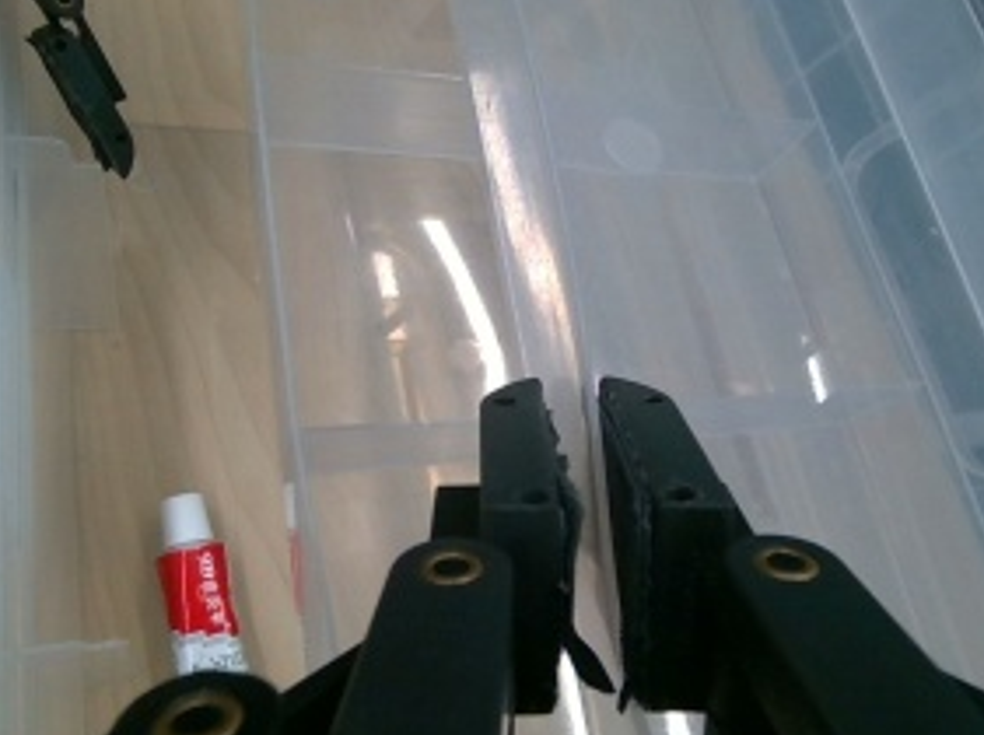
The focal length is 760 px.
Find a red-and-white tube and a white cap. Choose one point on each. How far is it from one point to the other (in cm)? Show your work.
Red-and-white tube: pixel (190, 565), depth: about 23.2 cm
White cap: pixel (183, 519), depth: about 23.8 cm
Gap across the image: about 1.4 cm
Depth gap = 23.8 - 23.2 = 0.6 cm
Straight-line distance = sqrt(gap across the image^2 + depth gap^2) = sqrt(1.4^2 + 0.6^2) = 1.5 cm
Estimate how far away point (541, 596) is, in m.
0.080
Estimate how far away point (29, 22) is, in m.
0.209
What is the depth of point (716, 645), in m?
0.077
